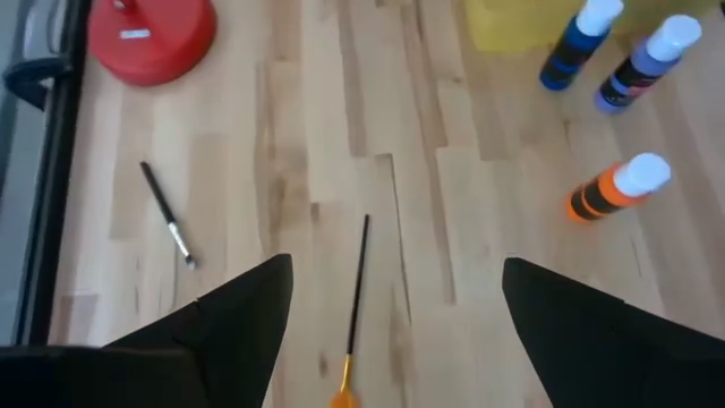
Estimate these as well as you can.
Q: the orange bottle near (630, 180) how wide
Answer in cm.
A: The width of the orange bottle near (630, 180) is 3.3 cm.
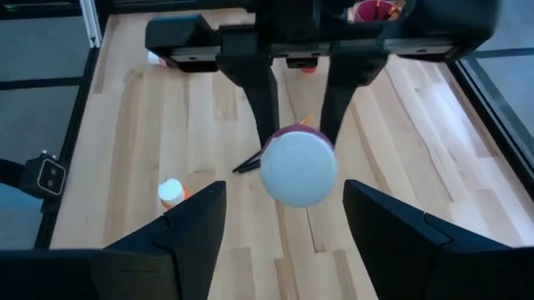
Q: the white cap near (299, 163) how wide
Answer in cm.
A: The width of the white cap near (299, 163) is 2.7 cm.
